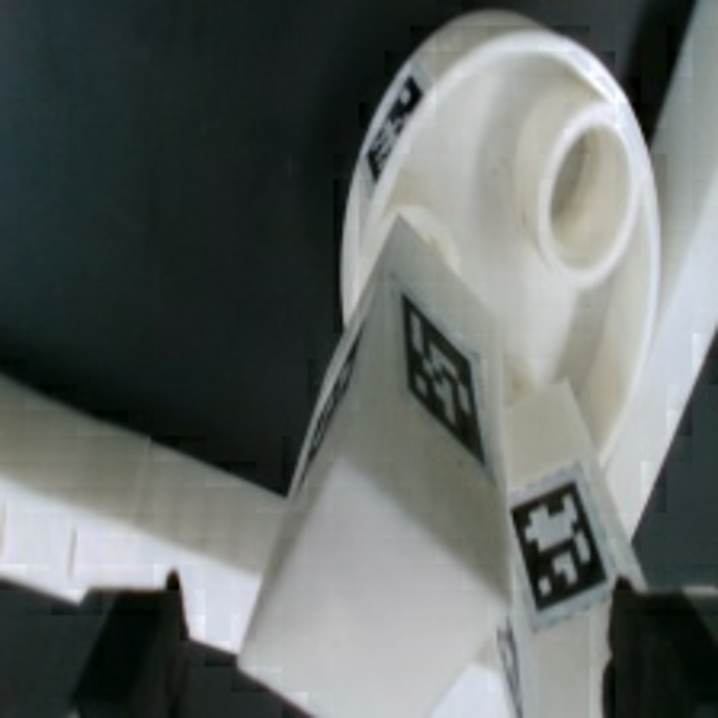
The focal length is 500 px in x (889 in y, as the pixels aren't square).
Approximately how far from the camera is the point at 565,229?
0.554ft

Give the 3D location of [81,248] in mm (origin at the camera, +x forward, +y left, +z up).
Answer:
(166, 92, 19)

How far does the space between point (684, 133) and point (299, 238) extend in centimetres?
13.2

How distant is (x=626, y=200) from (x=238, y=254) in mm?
125

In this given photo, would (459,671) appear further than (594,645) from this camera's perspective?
No

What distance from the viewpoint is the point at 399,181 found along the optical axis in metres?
0.16

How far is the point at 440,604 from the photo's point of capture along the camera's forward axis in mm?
85

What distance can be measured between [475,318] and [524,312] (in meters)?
0.06

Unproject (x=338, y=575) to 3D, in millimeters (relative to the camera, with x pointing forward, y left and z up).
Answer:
(83, 4, -21)

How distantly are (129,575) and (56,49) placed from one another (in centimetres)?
9.3

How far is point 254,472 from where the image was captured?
7.73 inches

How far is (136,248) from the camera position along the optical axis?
169mm

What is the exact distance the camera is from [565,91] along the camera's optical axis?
15.4 centimetres

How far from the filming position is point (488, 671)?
0.20 m

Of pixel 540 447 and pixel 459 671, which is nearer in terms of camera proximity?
pixel 459 671

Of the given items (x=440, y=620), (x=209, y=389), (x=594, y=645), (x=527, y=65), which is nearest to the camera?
(x=440, y=620)

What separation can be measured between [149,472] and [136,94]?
7.1 cm

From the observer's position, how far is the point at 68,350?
0.17 meters

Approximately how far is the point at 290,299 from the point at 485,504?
103 mm

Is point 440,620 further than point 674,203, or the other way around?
point 674,203

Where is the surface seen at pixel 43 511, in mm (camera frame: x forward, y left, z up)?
(153, 96, -27)

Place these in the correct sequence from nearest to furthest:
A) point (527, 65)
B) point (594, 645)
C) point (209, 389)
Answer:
point (594, 645) → point (527, 65) → point (209, 389)

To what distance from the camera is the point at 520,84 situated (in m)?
0.16
